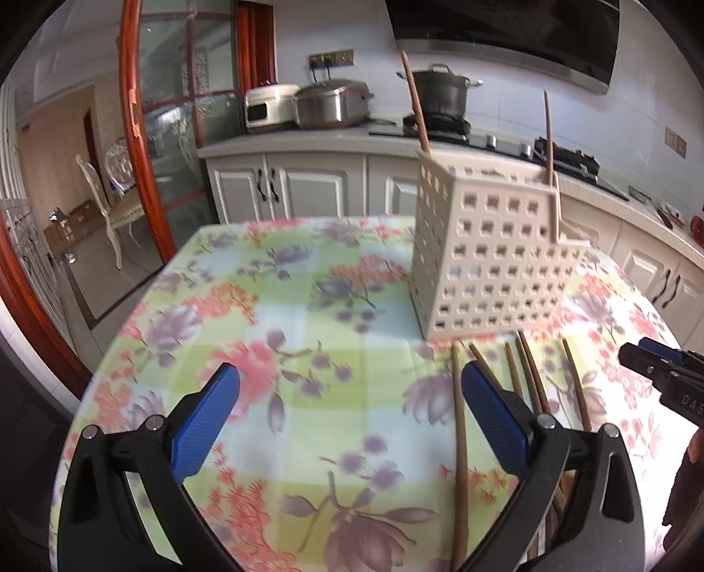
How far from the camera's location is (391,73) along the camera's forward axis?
3.037 ft

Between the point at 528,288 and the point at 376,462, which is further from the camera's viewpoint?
the point at 528,288

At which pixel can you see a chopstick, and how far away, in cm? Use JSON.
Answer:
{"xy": [460, 439], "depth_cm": 15.8}

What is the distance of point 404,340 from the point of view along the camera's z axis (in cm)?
23.5

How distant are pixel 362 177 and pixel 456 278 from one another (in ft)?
2.066

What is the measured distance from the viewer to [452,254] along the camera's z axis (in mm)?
170

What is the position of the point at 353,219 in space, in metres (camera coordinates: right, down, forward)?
(0.005, -0.115, 0.434)

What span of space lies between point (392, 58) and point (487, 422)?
4.419 feet

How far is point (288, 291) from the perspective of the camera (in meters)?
0.293

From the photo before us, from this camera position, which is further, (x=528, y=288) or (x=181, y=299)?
(x=181, y=299)

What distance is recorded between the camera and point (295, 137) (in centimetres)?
76.0

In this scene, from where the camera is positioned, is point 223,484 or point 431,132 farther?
point 431,132

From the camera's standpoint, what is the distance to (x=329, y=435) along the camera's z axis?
168 millimetres

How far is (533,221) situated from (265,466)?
24.8cm

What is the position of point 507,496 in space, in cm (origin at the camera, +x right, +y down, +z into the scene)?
(10.5, 13.8, 11.8)

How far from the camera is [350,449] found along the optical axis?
0.160 metres

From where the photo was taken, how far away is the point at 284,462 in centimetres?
15.1

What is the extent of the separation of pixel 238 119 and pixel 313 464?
64.72 inches
